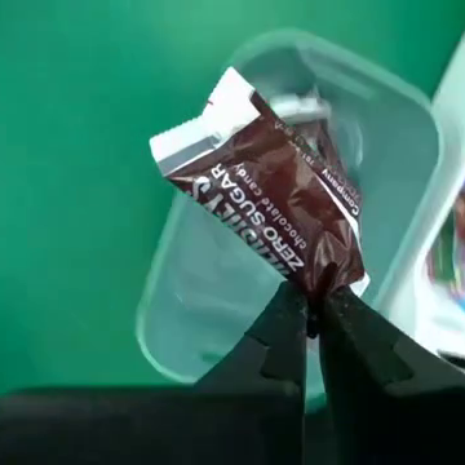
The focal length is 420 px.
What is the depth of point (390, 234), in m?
0.21
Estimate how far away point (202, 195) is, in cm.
8.9
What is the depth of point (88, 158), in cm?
20.8
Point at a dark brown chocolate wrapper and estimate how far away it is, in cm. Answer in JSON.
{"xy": [253, 181], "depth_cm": 9.1}
